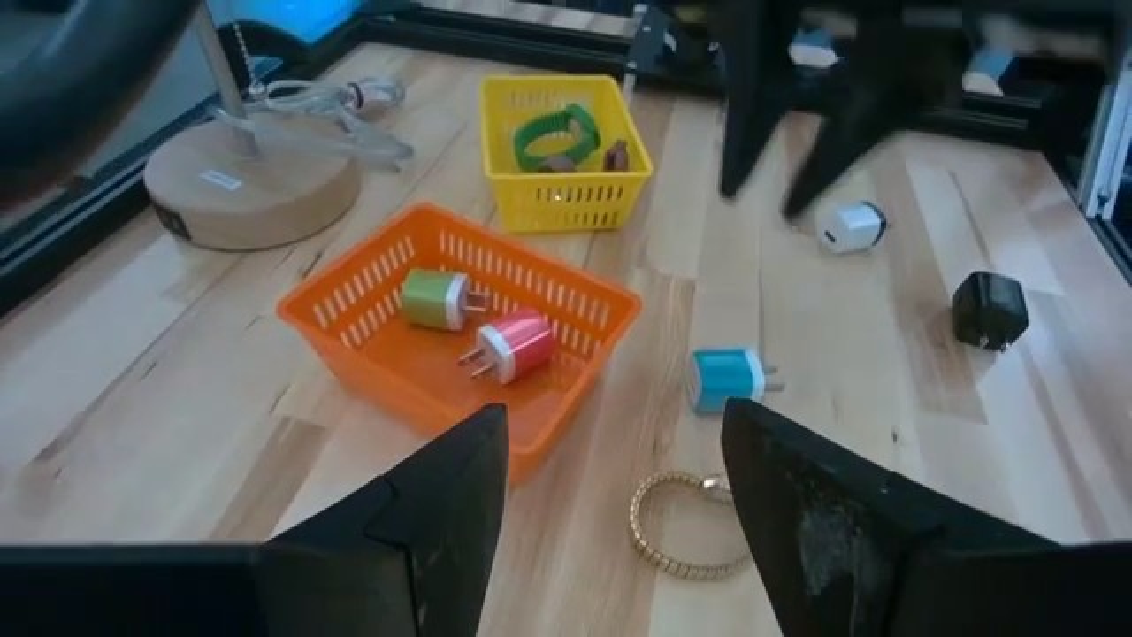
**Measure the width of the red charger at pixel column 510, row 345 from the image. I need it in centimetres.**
Approximately 3.3 centimetres.

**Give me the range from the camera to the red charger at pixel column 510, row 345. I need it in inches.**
Approximately 12.2 inches.

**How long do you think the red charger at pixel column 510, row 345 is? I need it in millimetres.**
Approximately 50 millimetres.

